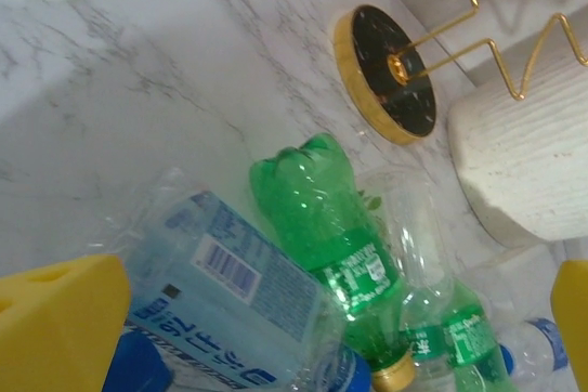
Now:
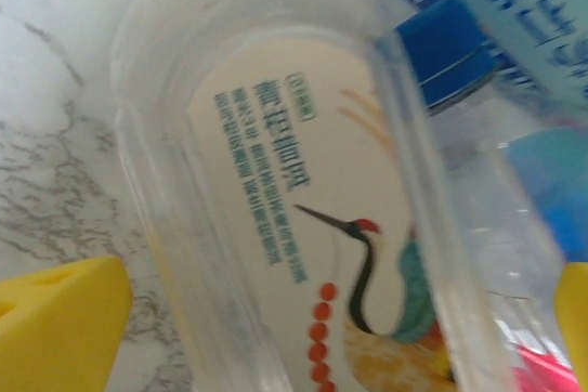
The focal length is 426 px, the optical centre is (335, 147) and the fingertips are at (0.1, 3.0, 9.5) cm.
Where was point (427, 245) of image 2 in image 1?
out of view
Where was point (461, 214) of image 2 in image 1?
out of view
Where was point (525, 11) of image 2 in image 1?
[189, 338]
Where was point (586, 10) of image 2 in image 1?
[223, 338]
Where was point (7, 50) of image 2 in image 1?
out of view
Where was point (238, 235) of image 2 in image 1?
out of view
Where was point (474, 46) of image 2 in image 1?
[152, 374]
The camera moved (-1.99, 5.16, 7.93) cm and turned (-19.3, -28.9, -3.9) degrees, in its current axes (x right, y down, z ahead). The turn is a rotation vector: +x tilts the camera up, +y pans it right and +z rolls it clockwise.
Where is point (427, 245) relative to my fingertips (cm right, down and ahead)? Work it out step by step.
In image 1: out of view, so can't triangulate
Depth ≈ 7.5 cm
Right of the camera = (x - centre x) × depth / focal length = (427 - 335) × 7.5 / 426 = 1.6 cm
Down from the camera = (y - centre y) × depth / focal length = (245 - 147) × 7.5 / 426 = 1.7 cm
From the fingertips = (right, down, depth) - fingertips = (1.6, 1.7, 7.5) - (0.1, 3.0, 9.5) = (1.5, -1.3, -2.0) cm
Between the fingers? no
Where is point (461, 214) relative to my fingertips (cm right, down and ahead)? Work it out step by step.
In image 1: out of view, so can't triangulate
Depth ≈ 14.9 cm
Right of the camera = (x - centre x) × depth / focal length = (461 - 335) × 14.9 / 426 = 4.4 cm
Down from the camera = (y - centre y) × depth / focal length = (214 - 147) × 14.9 / 426 = 2.3 cm
From the fingertips = (right, down, depth) - fingertips = (4.4, 2.3, 14.9) - (0.1, 3.0, 9.5) = (4.3, -0.7, 5.4) cm
Between the fingers? no
